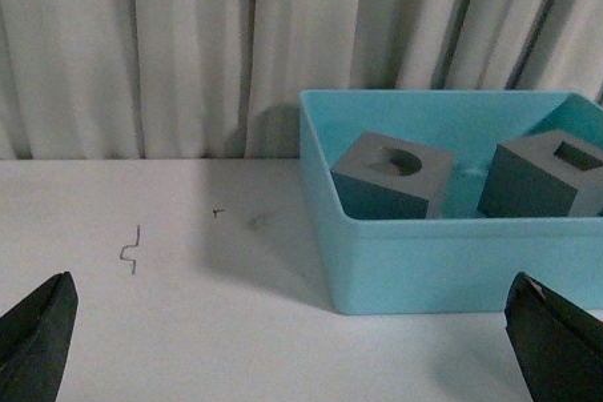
Question: Tell me the along-axis distance from the gripper's tips to the box located at (601, 276). No need to be exact.
Answer: 10 inches

Question: Does the end effector need a leftward or rightward shift to align with the box located at (601, 276)?
Answer: Right

